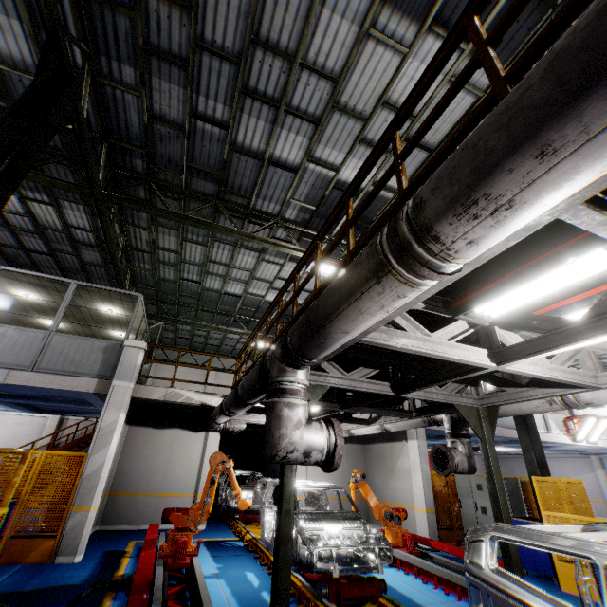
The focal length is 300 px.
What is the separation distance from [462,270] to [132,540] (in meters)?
12.0

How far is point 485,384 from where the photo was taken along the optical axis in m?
14.7

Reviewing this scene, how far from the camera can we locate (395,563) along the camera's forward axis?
312 inches

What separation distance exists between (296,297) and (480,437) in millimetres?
4336

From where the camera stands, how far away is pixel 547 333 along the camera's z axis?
3248 mm

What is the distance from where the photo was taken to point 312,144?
7.38 m

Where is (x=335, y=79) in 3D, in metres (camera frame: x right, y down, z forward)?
(0.64, -4.52, 6.11)

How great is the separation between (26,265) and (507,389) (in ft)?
57.3

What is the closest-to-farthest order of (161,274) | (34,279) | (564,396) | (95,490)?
(564,396), (95,490), (34,279), (161,274)

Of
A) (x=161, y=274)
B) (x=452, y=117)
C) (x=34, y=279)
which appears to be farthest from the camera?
(x=161, y=274)

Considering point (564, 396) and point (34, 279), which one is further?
point (34, 279)

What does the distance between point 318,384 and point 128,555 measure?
7.50 metres

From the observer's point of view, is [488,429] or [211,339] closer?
[488,429]

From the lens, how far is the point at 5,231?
1099 centimetres

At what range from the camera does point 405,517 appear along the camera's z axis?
891cm

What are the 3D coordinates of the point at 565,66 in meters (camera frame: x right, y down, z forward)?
(0.87, -0.79, 1.01)

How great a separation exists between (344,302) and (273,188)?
7271 millimetres

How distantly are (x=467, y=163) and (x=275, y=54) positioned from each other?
620cm

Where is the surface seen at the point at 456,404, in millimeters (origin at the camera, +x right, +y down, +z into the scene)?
(2933, 1934, 5812)

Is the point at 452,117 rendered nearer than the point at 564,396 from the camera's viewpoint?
No

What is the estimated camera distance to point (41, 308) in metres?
11.8

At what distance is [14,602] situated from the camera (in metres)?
5.03

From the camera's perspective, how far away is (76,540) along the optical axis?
718cm
